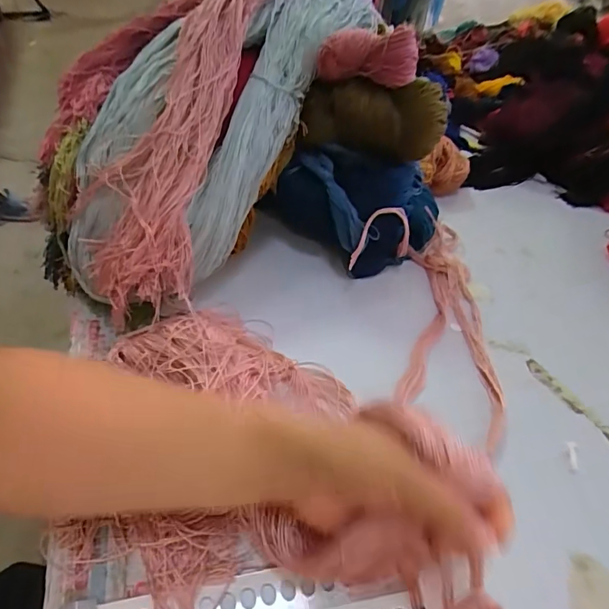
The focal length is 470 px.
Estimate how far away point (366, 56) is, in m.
0.426
